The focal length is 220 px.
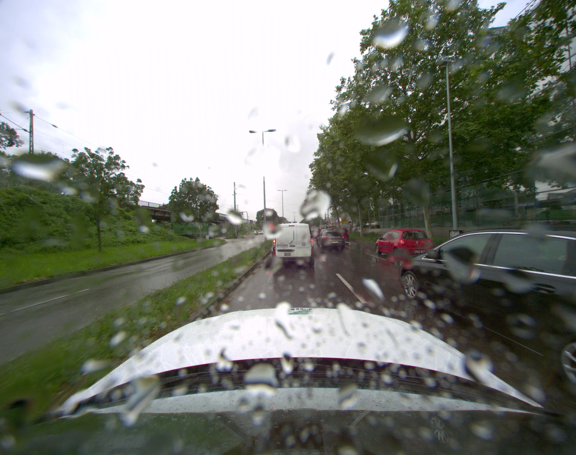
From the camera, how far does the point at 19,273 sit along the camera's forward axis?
27.7ft

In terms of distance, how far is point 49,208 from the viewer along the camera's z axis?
20408 mm

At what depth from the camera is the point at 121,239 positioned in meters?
21.4

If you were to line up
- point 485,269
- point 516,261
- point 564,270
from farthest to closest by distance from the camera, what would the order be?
point 485,269
point 516,261
point 564,270

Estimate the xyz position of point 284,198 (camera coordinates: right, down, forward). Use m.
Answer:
(-0.31, -1.09, 8.45)

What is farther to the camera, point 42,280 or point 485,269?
point 42,280

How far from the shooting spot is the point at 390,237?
11.1 metres

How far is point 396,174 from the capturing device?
1539 centimetres

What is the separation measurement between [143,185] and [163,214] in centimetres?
3347

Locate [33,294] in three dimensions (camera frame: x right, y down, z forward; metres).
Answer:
(-9.91, 2.58, 8.28)

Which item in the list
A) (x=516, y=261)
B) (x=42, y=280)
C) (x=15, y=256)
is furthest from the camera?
(x=15, y=256)

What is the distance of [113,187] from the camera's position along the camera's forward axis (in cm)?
1424

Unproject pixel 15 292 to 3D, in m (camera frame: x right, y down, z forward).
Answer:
(-9.28, 2.18, 7.23)

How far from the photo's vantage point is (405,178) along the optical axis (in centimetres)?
1509

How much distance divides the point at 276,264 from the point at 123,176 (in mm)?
14473

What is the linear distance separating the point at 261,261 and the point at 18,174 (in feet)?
246

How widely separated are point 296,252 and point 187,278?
389 centimetres

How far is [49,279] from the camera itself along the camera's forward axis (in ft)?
27.5

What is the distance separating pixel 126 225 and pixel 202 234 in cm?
2456

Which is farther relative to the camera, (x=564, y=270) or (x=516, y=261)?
(x=516, y=261)

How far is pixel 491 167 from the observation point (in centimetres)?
1249

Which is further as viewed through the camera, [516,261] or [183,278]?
[183,278]

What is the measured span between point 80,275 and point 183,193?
19926 millimetres
